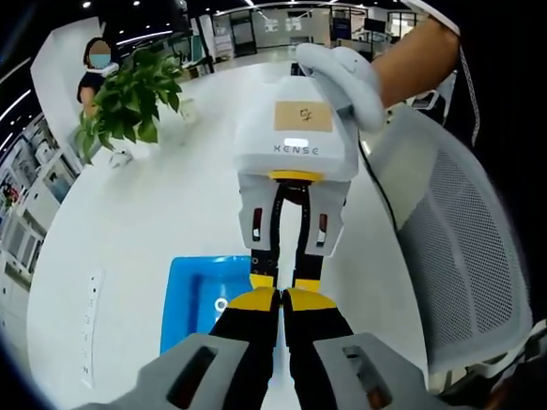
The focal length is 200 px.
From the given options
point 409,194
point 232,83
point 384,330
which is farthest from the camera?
point 232,83

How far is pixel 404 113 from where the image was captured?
0.934 feet

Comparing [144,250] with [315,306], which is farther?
[144,250]

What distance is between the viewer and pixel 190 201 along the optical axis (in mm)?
388

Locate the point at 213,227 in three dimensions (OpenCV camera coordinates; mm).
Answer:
(-106, 40, 339)

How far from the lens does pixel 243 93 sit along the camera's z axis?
2.608 feet

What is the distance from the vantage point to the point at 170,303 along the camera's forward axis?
20.9cm

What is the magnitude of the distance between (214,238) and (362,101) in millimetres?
304

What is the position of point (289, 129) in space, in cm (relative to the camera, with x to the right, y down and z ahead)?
(0.7, -3.3, 8.2)

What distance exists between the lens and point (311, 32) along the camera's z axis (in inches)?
159.83

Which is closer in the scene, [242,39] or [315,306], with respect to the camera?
[315,306]

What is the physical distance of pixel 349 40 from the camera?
326.6 centimetres

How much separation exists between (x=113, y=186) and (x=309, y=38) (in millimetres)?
6310

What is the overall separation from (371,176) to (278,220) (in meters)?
0.299

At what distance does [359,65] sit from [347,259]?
0.257 metres

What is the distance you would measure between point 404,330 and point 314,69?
0.304 meters

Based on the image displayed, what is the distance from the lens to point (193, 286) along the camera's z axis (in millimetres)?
265

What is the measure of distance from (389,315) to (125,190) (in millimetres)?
660

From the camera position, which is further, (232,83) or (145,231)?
(232,83)

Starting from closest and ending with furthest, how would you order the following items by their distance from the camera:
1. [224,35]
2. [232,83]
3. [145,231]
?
1. [145,231]
2. [232,83]
3. [224,35]

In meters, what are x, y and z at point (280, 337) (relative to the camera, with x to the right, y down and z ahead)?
(0.007, 0.169, 0.212)

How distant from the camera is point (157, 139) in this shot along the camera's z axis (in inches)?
18.31

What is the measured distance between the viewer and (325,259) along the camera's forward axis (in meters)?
0.276
